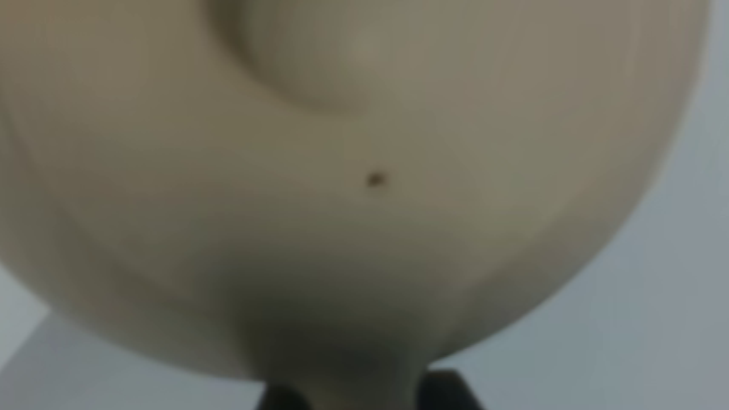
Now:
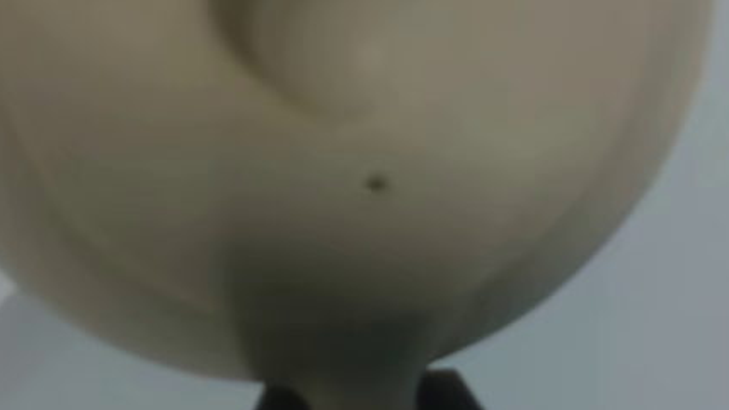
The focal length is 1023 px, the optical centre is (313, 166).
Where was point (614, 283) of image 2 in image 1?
[630, 286]
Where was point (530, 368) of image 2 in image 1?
[552, 374]
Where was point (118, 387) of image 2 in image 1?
[147, 409]
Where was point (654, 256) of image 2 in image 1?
[669, 257]
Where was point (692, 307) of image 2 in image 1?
[709, 306]
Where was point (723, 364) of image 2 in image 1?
out of view
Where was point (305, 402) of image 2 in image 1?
on the gripper
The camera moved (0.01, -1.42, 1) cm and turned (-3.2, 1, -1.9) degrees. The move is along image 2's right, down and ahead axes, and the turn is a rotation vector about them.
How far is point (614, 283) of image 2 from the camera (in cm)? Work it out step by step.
In image 1: (630, 286)
Lens distortion: small
With the camera's turn undone = (630, 286) rotated by (3.2, -1, 1.9) degrees = (606, 238)
Parallax in y = 238 − 283 = -45 px
Pixels from centre = 238 − 166 = 72 px
Depth = (focal length × move down − pixels from centre × move ahead) ÷ parallax = (1023 × (-1.42) − 72 × 1) ÷ (-45) = (-1452.66 − 72) ÷ (-45) = -1524.66 ÷ (-45) = 33.9 cm
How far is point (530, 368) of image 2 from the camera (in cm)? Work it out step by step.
In image 1: (552, 374)
Lens distortion: small
With the camera's turn undone = (552, 374) rotated by (3.2, -1, 1.9) degrees = (525, 322)
Parallax in y = 322 − 368 = -46 px
Pixels from centre = 322 − 166 = 156 px
Depth = (focal length × move down − pixels from centre × move ahead) ÷ parallax = (1023 × (-1.42) − 156 × 1) ÷ (-46) = (-1452.66 − 156) ÷ (-46) = -1608.66 ÷ (-46) = 35.0 cm
